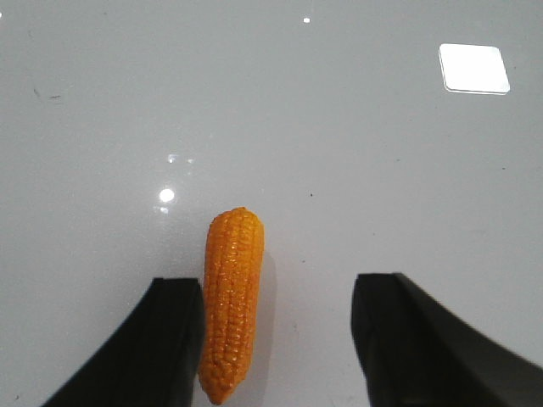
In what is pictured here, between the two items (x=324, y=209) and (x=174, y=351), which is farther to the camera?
(x=324, y=209)

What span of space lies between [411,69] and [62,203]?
0.38 meters

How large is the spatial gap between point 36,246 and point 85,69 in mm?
207

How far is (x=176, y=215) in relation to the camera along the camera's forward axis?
366 mm

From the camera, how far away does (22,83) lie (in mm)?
440

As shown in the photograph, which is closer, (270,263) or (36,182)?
(270,263)

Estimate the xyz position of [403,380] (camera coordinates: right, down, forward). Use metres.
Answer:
(0.026, 0.036, 0.081)

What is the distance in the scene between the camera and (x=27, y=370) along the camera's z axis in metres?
0.30

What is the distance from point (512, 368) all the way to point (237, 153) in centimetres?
34.4

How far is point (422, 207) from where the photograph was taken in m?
0.38

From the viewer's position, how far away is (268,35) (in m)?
0.49

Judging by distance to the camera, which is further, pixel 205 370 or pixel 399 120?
pixel 399 120

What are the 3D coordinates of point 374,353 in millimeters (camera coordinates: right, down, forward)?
(23, 35, 93)

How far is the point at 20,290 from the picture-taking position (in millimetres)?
330

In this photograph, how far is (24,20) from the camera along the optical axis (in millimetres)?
491

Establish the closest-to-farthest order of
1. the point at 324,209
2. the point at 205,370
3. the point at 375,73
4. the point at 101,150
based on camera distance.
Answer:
the point at 205,370 < the point at 324,209 < the point at 101,150 < the point at 375,73

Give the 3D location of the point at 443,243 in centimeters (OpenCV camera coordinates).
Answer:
(14.9, 4.3, 35.8)

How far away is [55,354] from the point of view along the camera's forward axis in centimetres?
30.6

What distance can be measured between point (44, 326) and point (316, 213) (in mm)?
232

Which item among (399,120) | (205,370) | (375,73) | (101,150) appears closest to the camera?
(205,370)

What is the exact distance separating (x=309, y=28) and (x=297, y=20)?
0.02 m

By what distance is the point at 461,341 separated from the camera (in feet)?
0.26

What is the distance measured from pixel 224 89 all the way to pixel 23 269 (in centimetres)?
25.1
